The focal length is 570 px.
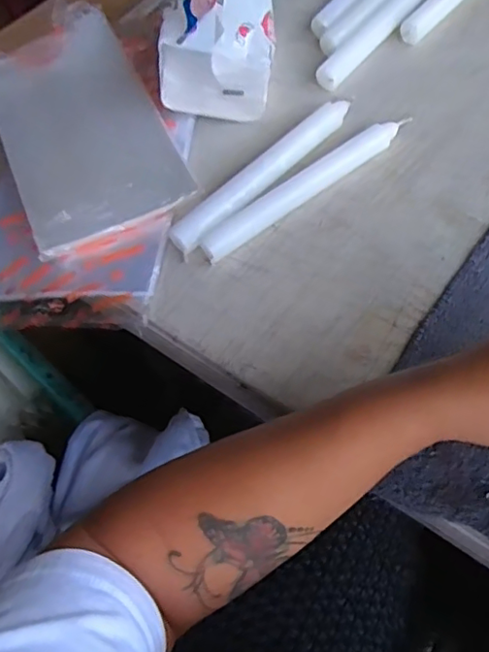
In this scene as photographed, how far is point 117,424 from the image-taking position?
576 millimetres

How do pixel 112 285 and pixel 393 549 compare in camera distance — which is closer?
pixel 112 285

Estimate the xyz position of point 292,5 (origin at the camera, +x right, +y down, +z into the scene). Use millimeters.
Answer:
(53, -320, 610)

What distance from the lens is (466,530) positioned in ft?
1.10

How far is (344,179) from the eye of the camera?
0.49 metres

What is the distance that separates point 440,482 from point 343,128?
0.32 meters

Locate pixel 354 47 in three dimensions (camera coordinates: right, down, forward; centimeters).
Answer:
(10.7, -25.9, 55.7)

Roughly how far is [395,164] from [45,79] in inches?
12.85

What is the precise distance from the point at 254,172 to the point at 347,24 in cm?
20.4

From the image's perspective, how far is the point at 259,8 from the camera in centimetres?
52.9

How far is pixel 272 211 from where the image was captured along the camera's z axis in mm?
473

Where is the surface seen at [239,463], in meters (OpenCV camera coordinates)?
(-0.002, 0.076, 0.313)

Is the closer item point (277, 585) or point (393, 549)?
point (277, 585)

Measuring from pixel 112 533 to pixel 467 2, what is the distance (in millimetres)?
594

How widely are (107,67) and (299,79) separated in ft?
0.57

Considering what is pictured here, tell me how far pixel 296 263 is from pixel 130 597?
26.7cm

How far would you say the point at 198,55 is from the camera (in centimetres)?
49.6

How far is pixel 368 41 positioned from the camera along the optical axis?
0.56 metres

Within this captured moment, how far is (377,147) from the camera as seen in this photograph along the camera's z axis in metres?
0.49

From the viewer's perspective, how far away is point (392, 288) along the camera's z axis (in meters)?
0.43

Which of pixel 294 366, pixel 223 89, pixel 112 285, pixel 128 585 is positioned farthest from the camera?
pixel 223 89

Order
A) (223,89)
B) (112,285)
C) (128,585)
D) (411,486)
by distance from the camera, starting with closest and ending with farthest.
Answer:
(128,585) → (411,486) → (112,285) → (223,89)

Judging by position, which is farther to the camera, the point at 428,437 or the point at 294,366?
the point at 294,366
